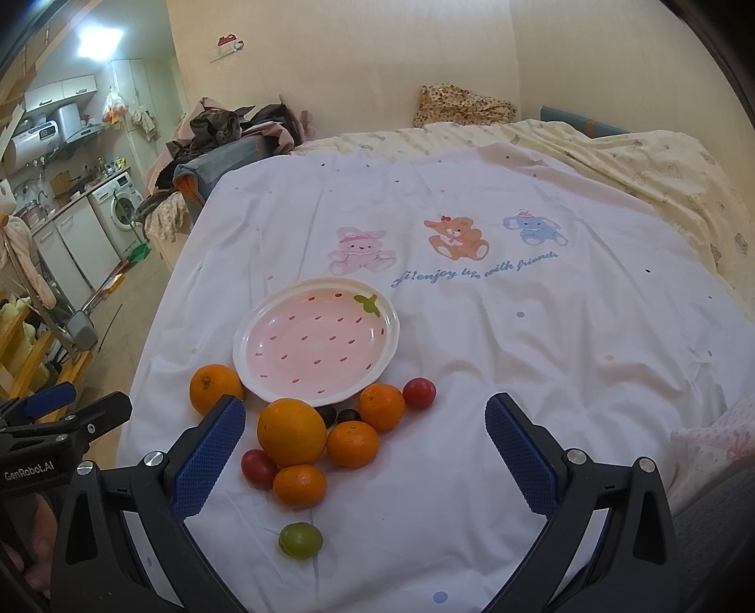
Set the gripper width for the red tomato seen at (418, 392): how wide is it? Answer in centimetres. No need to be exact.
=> 3 centimetres
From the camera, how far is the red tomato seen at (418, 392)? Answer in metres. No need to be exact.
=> 0.26 metres
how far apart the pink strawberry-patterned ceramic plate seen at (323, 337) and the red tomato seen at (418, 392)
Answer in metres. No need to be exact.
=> 0.15 metres
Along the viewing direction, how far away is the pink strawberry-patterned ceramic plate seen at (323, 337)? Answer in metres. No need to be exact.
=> 0.36 metres
